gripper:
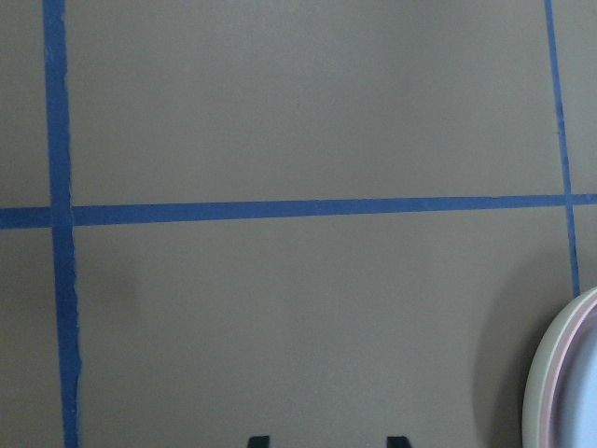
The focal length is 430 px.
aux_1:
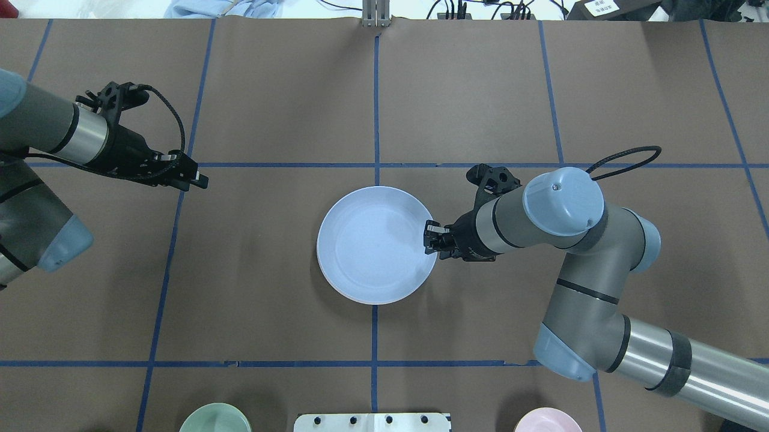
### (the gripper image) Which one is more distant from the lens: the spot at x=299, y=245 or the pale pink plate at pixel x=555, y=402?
the pale pink plate at pixel x=555, y=402

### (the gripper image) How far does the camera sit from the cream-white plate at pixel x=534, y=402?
about 32.2 centimeters

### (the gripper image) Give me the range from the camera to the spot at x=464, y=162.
about 33.5 centimeters

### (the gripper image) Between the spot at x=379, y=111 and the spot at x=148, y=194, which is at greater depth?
the spot at x=379, y=111

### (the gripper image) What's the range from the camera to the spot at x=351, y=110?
about 29.2 centimeters

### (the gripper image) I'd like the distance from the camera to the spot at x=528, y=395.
about 33.0 centimeters

